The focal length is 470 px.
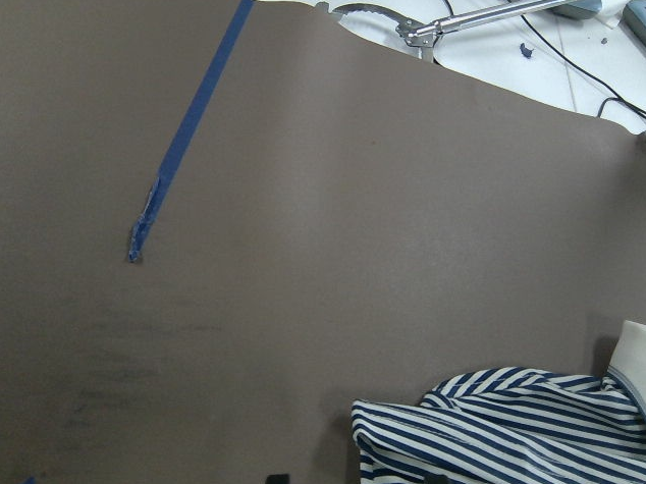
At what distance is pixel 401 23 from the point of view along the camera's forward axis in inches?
23.26

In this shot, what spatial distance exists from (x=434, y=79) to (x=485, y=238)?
0.508 ft

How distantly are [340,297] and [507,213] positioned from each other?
149mm

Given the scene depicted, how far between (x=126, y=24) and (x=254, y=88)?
0.10 m

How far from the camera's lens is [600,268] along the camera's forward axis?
1.091 feet

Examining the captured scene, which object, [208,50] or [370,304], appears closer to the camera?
[370,304]

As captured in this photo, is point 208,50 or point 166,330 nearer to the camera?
point 166,330

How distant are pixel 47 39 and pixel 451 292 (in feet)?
1.00

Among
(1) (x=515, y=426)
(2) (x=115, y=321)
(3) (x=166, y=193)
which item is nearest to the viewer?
(2) (x=115, y=321)

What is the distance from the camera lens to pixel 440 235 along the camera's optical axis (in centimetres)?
31.0

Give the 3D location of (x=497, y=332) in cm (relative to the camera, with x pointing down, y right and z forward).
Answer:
(5.4, 10.4, 28.2)

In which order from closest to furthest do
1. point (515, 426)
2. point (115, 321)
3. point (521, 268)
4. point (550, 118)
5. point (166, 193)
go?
point (115, 321) → point (515, 426) → point (166, 193) → point (521, 268) → point (550, 118)

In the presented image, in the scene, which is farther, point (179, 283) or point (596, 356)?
point (596, 356)

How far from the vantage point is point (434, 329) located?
27.2 centimetres

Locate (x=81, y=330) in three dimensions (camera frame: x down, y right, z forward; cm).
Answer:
(4.2, -11.3, 22.2)

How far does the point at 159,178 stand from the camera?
10.86 inches

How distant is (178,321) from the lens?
9.31 inches

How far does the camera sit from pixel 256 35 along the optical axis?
365 mm

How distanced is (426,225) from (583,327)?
4.66 inches

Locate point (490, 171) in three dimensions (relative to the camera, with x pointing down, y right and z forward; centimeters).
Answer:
(-5.3, 12.5, 35.5)

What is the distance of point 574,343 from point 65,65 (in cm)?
36.4

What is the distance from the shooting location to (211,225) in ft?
0.88

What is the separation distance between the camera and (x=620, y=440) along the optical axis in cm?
26.2
